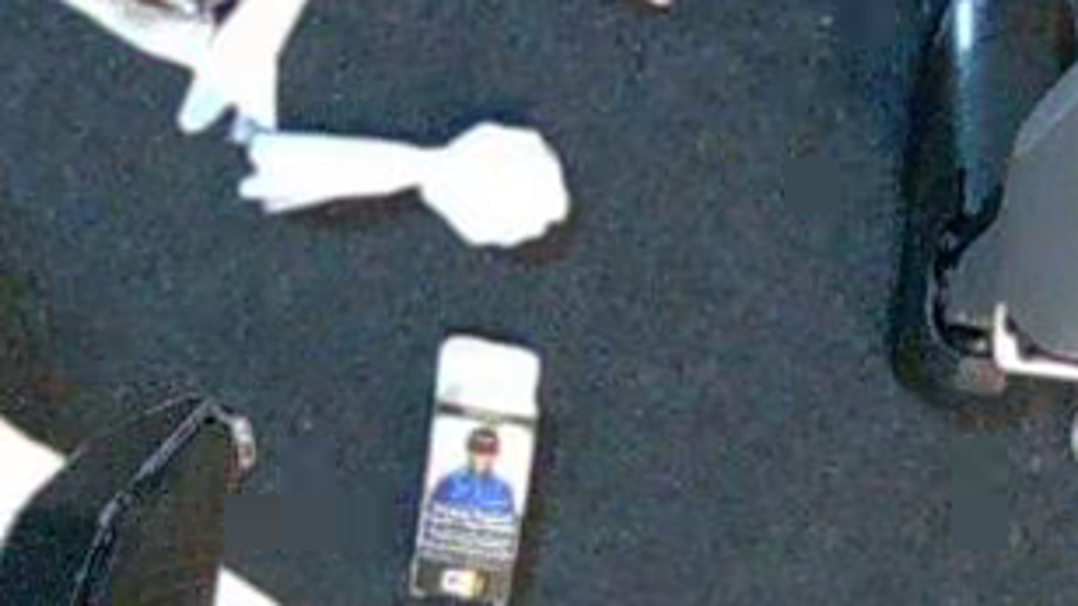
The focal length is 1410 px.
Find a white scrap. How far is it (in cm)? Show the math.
Location: (495, 183)
Edge pixels: (243, 187), (565, 187)
Size in pixels = 565 - 243 = 322 px
Real size ≈ 14.4 cm
Depth = focal length × real size / size in pixels = 1410 × 14.4 / 322 = 63.1 cm
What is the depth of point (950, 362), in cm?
61.2
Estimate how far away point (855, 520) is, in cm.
66.5
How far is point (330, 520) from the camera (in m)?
0.671
